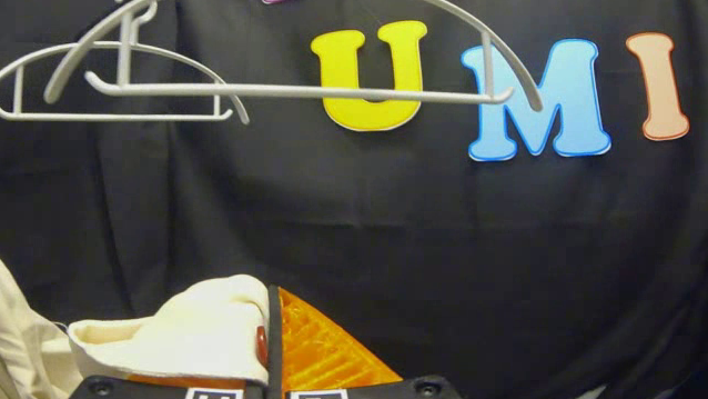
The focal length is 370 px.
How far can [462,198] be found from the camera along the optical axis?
0.825 meters

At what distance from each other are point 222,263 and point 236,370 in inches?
39.50

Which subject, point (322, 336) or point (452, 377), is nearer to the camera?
point (322, 336)

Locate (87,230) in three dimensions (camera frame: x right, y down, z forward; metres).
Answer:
(-0.669, 0.124, 0.728)

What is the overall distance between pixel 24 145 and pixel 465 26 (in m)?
1.141

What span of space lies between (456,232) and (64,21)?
1206 millimetres

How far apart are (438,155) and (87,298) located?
0.998m

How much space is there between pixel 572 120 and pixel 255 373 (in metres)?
0.858

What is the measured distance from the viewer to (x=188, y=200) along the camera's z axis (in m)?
1.002

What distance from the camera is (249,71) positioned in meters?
0.991

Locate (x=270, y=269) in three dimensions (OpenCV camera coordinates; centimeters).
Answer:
(-22.7, 23.0, 97.4)

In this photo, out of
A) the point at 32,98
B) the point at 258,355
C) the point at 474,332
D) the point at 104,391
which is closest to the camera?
the point at 104,391

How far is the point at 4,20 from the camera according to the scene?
1.419ft

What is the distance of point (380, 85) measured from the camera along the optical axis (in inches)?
34.88

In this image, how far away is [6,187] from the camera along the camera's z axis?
515 millimetres

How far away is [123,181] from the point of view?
2.888ft

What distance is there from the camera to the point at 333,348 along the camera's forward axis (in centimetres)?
11.0

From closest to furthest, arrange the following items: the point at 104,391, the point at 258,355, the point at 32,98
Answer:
1. the point at 104,391
2. the point at 258,355
3. the point at 32,98

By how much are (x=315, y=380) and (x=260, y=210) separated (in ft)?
2.950

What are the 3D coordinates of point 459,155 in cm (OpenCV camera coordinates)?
(25.4, -10.8, 81.4)

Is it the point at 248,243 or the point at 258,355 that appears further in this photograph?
the point at 248,243

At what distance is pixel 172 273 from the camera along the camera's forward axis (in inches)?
41.98

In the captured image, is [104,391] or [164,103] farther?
[164,103]
